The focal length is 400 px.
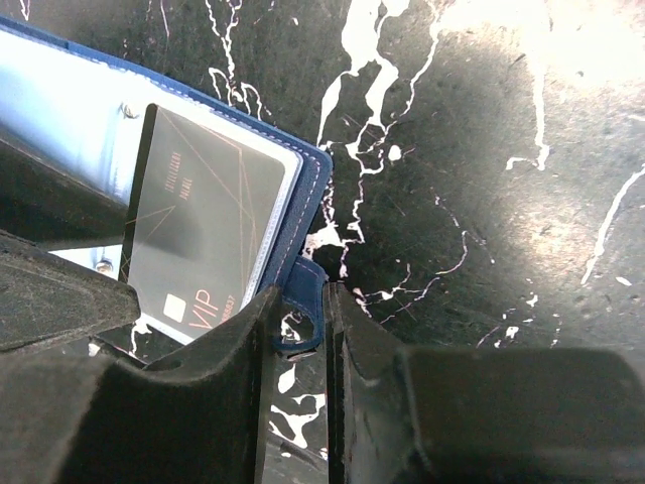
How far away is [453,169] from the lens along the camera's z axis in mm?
124

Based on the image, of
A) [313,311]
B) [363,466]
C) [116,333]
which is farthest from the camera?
[116,333]

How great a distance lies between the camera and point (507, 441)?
0.098ft

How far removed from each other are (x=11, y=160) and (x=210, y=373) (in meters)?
0.12

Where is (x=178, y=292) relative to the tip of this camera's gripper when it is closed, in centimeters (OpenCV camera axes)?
(-4.9, 0.2, 0.7)

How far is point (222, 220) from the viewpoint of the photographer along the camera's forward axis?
0.14 metres

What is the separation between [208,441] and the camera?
0.06 m

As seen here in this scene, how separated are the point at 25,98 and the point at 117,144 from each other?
0.04 metres

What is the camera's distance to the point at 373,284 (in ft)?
0.48

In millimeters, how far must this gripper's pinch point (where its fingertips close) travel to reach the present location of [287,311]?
17

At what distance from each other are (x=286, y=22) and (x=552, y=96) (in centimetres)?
8.2

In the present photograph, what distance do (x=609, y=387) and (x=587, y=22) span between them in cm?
10.6

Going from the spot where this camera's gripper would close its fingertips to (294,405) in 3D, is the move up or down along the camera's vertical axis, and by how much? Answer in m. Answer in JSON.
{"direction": "down", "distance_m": 0.057}

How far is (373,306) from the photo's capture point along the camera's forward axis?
15.0 cm

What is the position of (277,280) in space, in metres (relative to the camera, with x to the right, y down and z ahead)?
(-0.017, 0.013, 0.145)

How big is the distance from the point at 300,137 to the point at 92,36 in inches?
3.53

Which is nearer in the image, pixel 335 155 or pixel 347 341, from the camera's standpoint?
pixel 347 341

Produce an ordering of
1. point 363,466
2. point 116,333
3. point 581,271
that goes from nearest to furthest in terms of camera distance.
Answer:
point 363,466, point 581,271, point 116,333

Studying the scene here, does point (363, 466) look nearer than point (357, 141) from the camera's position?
Yes

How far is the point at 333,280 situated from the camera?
15.1 centimetres

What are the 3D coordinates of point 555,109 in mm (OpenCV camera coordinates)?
(65, -38, 109)

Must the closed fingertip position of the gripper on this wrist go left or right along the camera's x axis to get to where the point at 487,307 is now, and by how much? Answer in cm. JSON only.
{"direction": "right", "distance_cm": 6.5}

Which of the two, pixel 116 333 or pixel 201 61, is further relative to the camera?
pixel 116 333

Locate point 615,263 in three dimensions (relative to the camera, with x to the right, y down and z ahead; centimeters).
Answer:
(8.8, 0.5, 11.8)

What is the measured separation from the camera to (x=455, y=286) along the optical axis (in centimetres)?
13.7

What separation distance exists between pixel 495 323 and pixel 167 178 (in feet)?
0.41

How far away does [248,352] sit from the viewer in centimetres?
8.5
